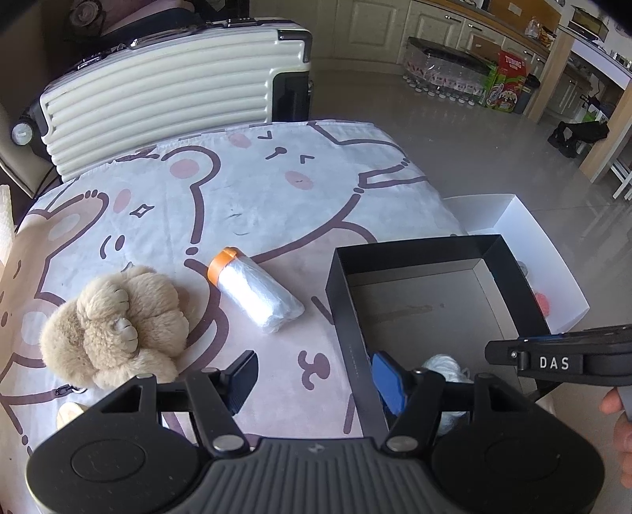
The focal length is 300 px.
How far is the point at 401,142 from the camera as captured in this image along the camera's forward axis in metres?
0.787

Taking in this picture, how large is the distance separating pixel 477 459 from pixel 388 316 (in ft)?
0.798

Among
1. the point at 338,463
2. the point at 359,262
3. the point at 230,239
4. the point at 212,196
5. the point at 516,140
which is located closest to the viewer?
the point at 338,463

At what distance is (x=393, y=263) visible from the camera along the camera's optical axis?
0.930ft

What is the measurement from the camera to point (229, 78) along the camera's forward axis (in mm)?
362

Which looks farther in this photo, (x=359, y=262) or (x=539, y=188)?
(x=539, y=188)

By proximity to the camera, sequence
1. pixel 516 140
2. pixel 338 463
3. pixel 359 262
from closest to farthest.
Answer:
pixel 338 463 → pixel 359 262 → pixel 516 140

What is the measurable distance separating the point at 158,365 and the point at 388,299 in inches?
8.98

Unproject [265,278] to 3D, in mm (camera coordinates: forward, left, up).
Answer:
(257, 43, 9)

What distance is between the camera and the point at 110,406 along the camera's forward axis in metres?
0.067

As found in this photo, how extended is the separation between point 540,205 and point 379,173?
0.736 meters

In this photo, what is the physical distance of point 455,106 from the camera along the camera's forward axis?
3.485 feet

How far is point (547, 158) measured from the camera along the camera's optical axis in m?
0.979

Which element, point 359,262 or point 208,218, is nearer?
point 359,262

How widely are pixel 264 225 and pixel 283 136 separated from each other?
200 mm

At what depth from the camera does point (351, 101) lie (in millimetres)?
914

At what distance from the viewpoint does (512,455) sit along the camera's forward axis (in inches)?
1.88

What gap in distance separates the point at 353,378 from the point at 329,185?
0.858 ft

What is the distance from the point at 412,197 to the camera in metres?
0.391

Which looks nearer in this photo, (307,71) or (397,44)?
(307,71)

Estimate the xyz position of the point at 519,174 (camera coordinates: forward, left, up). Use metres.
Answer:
(0.819, -0.740, 0.413)

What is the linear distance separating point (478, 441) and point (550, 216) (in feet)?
3.385

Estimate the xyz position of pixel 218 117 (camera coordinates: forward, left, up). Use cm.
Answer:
(41.7, 16.3, 28.9)
